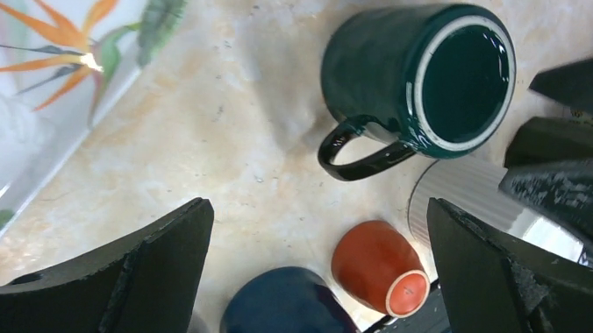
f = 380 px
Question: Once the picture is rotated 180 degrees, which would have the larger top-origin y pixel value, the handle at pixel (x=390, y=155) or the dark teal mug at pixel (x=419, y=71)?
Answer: the dark teal mug

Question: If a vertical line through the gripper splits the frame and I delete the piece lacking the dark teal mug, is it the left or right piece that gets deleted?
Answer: left

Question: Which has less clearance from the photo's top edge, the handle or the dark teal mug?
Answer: the dark teal mug

